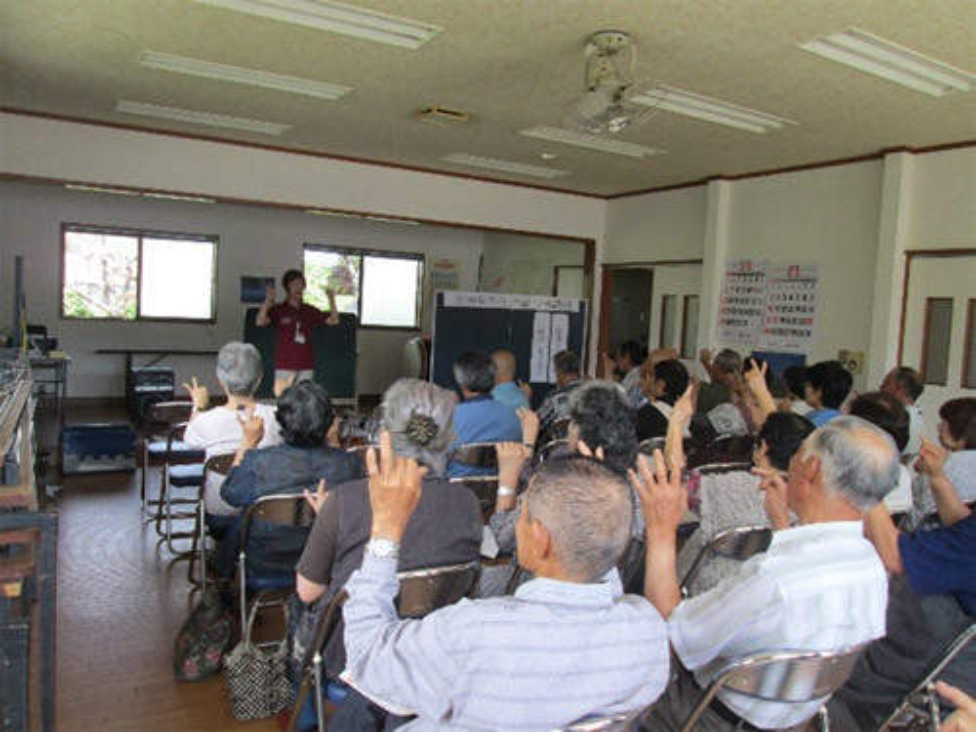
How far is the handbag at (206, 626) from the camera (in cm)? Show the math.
Edge pixels: (218, 585), (178, 681)
Physical size ≈ 38.5 cm
Apparent size = √((218 − 178)² + (681 − 585)²) = 104 px
Focal length ≈ 770 px
Depth = focal length × physical size ÷ apparent size = 770 × 38.5 ÷ 104 = 285.0 cm
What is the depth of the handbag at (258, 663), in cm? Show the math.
Edge pixels: (249, 618), (261, 719)
Physical size ≈ 33.8 cm
Apparent size = √((261 − 249)² + (719 − 618)²) = 102 px
Depth = focal length × physical size ÷ apparent size = 770 × 33.8 ÷ 102 = 255.2 cm
